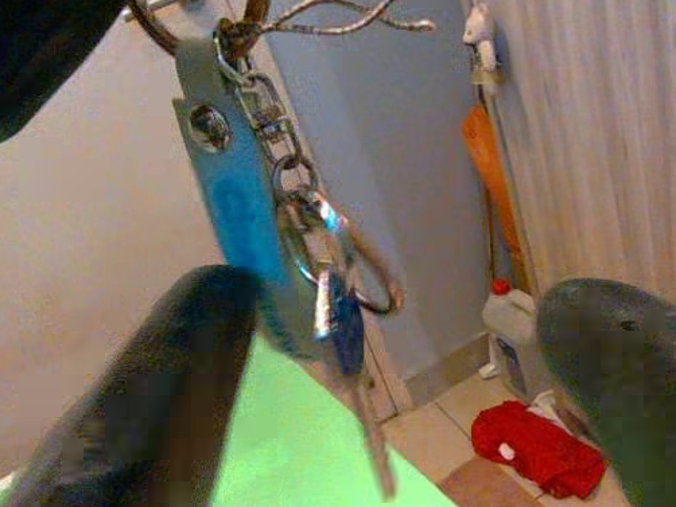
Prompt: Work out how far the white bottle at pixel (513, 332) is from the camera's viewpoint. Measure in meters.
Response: 1.043

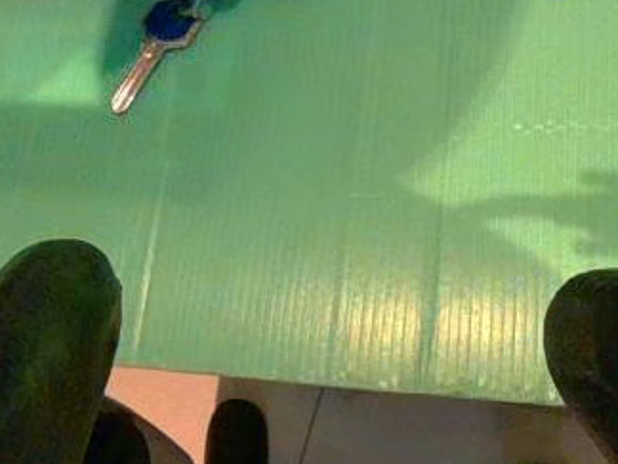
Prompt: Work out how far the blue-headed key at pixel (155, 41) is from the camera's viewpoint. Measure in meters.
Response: 0.277

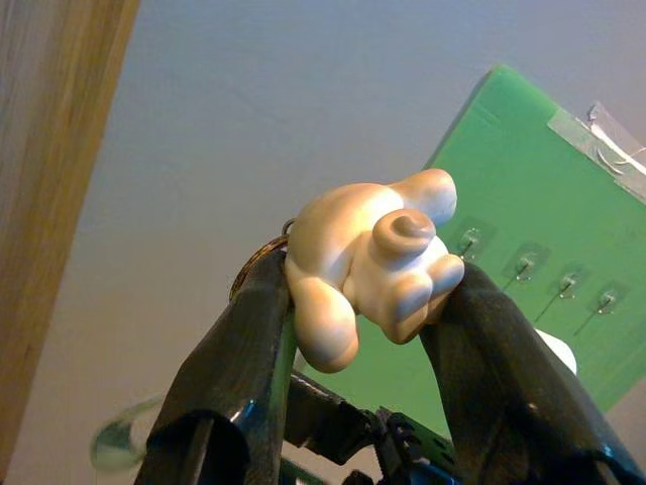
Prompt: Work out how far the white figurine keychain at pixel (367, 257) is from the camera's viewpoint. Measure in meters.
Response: 0.082

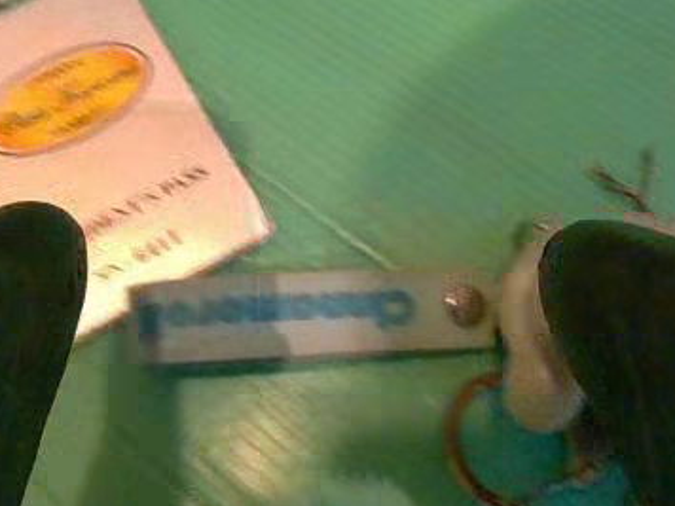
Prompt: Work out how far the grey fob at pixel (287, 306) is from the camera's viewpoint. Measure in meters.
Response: 0.144

